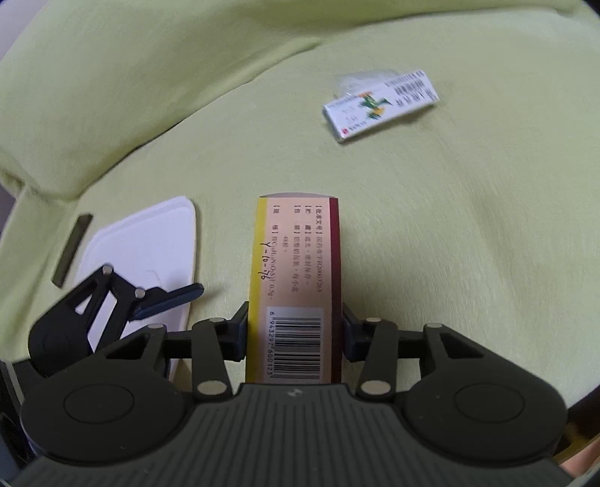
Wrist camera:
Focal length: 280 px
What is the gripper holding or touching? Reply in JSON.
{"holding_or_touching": "a box with a barcode and printed text"}

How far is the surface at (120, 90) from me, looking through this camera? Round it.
Around 0.39 meters

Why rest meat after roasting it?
Resting lets the juices settle back through the meat, so less runs out when it is carved.

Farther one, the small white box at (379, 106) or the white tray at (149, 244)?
The white tray

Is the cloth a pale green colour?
Yes, the cloth is a pale yellowish green.

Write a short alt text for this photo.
A black gripper works above a pale green cloth with a few objects lying on it.

